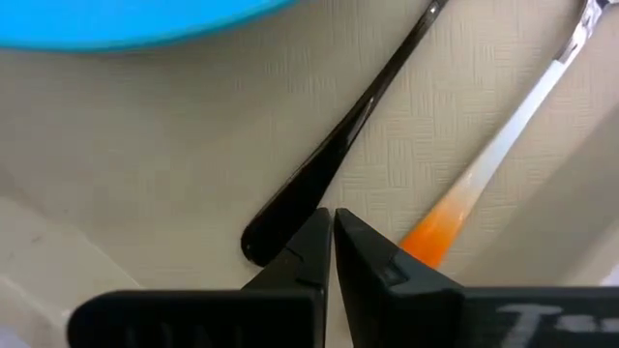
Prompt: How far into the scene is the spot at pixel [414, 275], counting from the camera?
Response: Approx. 6.2 centimetres

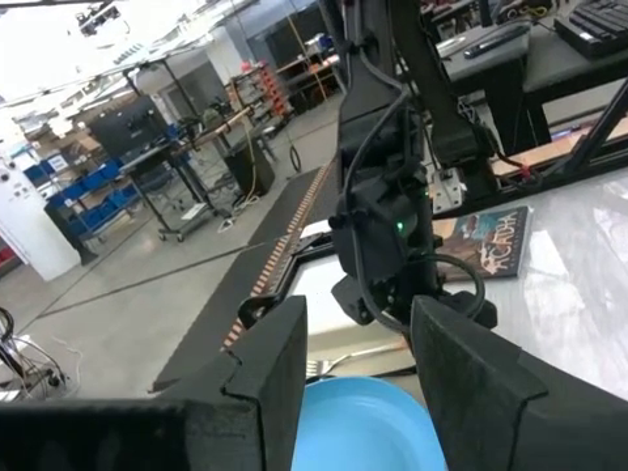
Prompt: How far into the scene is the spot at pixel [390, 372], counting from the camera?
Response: Approx. 54.6 centimetres

